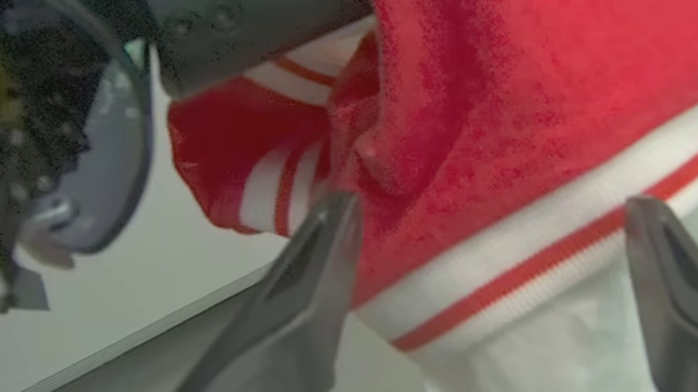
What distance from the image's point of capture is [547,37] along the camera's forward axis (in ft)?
0.402

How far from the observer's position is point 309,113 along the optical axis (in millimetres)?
167

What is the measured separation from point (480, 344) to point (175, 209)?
58.5cm

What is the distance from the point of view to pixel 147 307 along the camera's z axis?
724 mm

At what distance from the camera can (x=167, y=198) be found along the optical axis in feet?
2.196

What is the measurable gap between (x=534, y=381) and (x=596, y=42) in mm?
67

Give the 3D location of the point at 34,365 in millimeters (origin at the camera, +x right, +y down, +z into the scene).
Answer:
(-283, 155, 670)

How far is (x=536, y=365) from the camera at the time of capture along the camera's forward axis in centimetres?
12.5

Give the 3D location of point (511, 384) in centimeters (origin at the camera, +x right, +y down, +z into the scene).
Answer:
(3.2, 3.7, 12.7)

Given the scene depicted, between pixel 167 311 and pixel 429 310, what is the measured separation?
2.136 feet

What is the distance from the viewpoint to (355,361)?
73.3 centimetres

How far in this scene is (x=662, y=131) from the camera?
0.401ft

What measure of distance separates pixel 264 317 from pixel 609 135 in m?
0.073

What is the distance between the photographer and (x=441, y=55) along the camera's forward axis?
130 millimetres

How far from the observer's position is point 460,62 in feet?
0.425

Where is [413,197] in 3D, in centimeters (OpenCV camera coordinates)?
(1.3, 0.0, 13.7)
